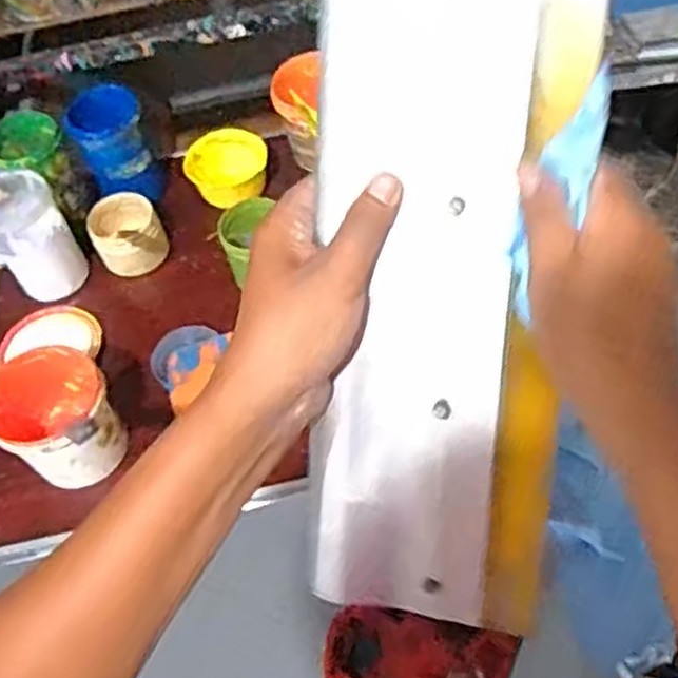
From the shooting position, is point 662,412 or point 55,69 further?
point 55,69

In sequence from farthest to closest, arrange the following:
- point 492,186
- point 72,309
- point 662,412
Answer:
point 72,309, point 492,186, point 662,412

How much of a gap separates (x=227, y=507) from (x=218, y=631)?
3.722 ft

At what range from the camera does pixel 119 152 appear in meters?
1.138

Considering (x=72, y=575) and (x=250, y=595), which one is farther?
(x=250, y=595)

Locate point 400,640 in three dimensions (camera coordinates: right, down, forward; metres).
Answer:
(0.105, 0.514, 1.370)

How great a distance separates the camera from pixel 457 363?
38.5cm

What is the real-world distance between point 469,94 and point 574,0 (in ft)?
0.183

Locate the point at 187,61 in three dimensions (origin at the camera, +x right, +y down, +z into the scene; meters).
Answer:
(-0.247, -0.452, 1.350)

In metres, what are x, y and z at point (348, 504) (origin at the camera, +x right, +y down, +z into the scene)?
(0.005, 0.086, 0.420)

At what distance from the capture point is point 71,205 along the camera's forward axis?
115.2 centimetres

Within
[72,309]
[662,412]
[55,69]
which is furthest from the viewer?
[55,69]

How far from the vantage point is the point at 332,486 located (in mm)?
418

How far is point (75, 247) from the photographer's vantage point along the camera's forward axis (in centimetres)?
109.1

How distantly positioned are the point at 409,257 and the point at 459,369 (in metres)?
0.058

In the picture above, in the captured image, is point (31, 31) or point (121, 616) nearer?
point (121, 616)

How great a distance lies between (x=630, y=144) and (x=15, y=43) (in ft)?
4.153

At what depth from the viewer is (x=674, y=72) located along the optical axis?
109.6cm

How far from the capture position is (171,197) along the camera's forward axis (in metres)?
1.172

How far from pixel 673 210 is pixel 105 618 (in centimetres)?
168.5

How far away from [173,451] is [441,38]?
216 mm

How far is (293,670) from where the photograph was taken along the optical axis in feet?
4.629

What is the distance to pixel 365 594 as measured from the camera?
428 millimetres
